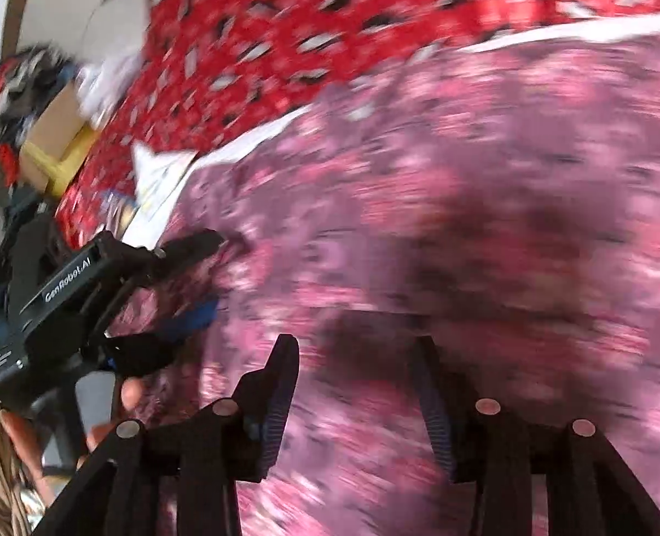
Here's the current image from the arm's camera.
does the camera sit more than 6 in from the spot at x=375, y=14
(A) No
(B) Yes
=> (B) Yes
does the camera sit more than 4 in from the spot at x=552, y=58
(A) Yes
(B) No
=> (A) Yes
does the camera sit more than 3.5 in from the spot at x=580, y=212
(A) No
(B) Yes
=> (B) Yes
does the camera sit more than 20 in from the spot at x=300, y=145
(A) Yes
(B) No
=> (B) No
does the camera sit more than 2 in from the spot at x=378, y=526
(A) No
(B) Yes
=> (B) Yes
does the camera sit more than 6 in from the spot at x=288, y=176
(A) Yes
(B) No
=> (A) Yes
